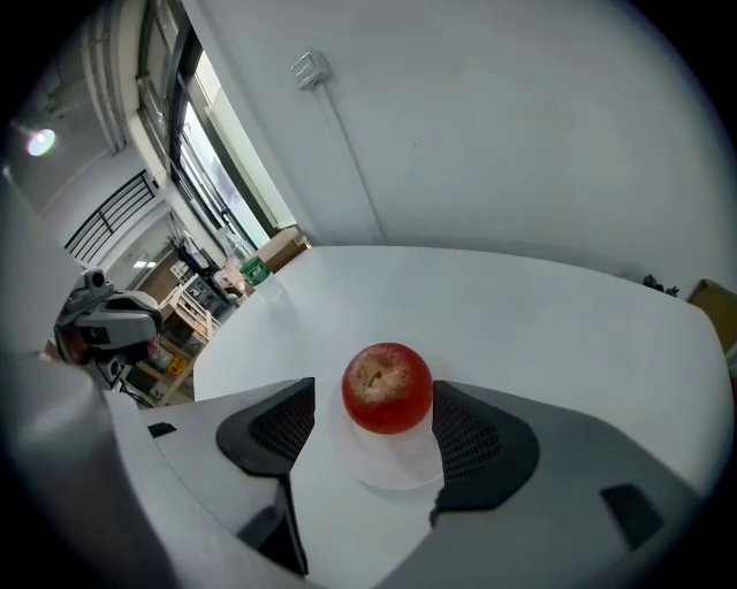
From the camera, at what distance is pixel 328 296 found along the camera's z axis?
350 millimetres

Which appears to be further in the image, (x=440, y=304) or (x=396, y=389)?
(x=440, y=304)

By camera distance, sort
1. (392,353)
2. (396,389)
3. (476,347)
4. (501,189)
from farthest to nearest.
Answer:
(501,189) → (476,347) → (392,353) → (396,389)

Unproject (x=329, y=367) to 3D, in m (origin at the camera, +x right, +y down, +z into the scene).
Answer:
(-0.055, 0.103, 0.233)

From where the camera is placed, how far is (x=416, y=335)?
0.219 m

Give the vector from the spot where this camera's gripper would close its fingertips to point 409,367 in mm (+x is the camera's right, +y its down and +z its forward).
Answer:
(41, 7, 29)

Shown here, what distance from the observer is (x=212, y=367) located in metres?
0.336

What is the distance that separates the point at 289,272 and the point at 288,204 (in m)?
0.286

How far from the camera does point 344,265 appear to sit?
412mm

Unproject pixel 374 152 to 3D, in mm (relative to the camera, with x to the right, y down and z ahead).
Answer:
(15, -346, 352)

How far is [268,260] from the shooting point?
618 mm

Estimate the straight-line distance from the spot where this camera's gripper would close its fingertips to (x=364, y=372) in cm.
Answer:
3.6

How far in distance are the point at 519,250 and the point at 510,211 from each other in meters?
0.099

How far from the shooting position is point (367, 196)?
0.456m

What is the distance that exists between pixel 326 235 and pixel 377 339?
53.6 centimetres

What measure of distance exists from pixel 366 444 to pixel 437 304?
0.196 m

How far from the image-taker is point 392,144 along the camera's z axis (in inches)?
12.52

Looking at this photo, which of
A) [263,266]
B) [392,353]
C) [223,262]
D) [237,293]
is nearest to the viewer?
[392,353]

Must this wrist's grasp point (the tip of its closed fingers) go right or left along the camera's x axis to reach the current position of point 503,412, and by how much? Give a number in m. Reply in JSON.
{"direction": "right", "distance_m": 0.056}

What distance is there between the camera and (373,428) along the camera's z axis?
0.121m

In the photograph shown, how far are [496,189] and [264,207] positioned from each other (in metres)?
1.514

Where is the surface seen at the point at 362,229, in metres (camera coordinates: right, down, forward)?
(-0.022, -0.219, 0.560)

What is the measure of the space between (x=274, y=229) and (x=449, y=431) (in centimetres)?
163.2

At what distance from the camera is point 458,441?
0.207ft

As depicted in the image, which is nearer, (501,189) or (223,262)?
(501,189)

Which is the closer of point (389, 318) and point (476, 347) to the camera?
point (476, 347)

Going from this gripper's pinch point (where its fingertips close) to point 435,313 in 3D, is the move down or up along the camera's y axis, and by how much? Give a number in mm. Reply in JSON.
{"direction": "up", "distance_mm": 27}
